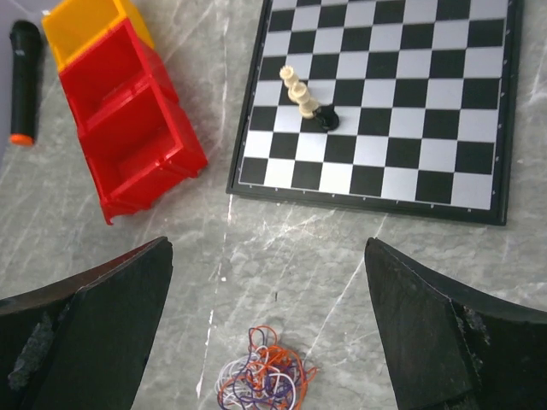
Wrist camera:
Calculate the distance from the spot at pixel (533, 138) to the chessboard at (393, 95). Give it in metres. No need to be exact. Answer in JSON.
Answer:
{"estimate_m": 0.15}
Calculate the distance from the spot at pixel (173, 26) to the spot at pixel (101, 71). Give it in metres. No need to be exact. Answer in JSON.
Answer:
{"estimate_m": 0.14}
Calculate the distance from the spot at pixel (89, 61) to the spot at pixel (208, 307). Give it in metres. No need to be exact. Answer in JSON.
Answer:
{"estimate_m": 0.41}
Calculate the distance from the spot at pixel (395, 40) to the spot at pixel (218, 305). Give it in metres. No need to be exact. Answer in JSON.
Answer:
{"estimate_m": 0.40}
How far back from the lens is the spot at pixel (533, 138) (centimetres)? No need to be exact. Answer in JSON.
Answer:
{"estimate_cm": 35}
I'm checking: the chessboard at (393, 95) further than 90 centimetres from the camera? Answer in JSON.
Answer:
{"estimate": false}
